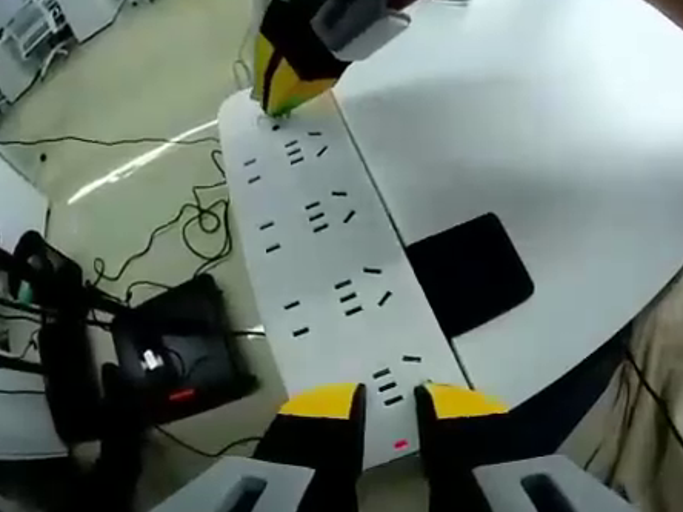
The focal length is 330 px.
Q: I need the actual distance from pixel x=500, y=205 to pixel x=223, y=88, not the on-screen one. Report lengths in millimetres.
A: ~1468 mm.
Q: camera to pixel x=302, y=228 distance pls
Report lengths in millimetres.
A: ~155 mm.
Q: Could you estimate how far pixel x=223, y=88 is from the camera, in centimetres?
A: ~126.8 cm.
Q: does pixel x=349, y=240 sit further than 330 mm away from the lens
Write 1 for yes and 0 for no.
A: 0
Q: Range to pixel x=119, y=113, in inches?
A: ~51.9 in.
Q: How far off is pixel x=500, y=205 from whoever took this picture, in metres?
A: ~0.163 m.
